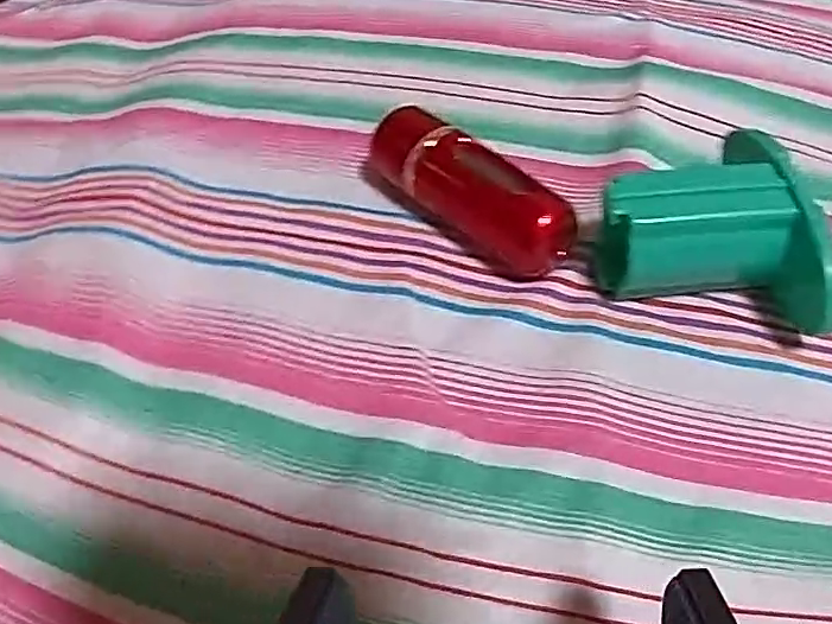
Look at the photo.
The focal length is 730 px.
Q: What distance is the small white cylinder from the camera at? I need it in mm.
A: I'd need a view that shows the small white cylinder, and this one doesn't.
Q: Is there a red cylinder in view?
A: Yes.
